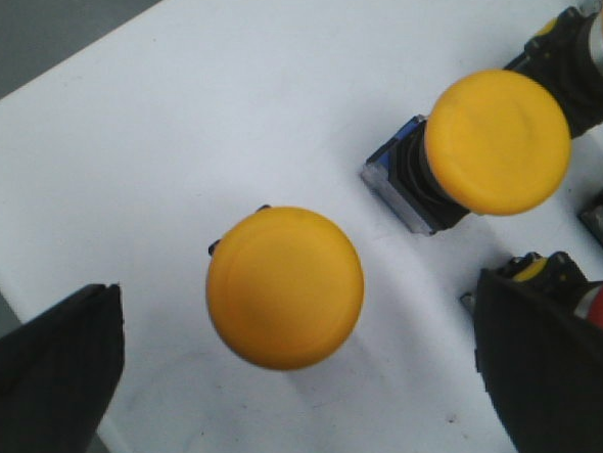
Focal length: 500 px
Report the point-to-point distance between the surface at (393, 12) and the surface at (562, 360).
(1) 0.102 metres
(2) 0.280 metres
(3) 0.062 metres
(4) 0.169 metres
4

Give me the range from the camera to the surface at (335, 162).
(1) 0.101 metres
(2) 0.200 metres
2

In this picture, how far from the camera is the surface at (549, 286)?
(1) 0.076 metres
(2) 0.166 metres
2

What is the distance between the camera and the surface at (110, 253)?
(1) 0.388 metres
(2) 0.799 metres
(3) 0.188 metres
3

Which one is less deep in the scene, the surface at (562, 360) or the surface at (393, 12)?
(1) the surface at (393, 12)
(2) the surface at (562, 360)
2

Could you tell me how far apart the surface at (549, 286) and the surface at (335, 162) really are?
(1) 0.062 metres
(2) 0.088 metres
(3) 0.044 metres
(4) 0.031 metres
2

Work out how far the surface at (264, 452) is from the camera's viewpoint.
(1) 0.328 metres
(2) 0.190 metres
2

